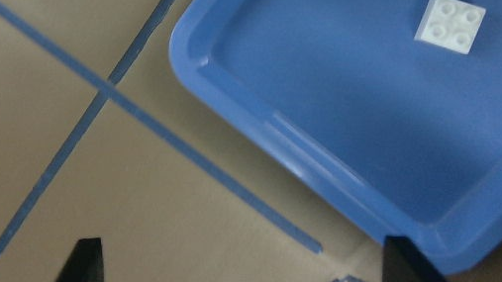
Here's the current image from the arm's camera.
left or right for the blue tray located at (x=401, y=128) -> right
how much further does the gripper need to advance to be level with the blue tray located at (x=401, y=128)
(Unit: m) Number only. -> 0.181
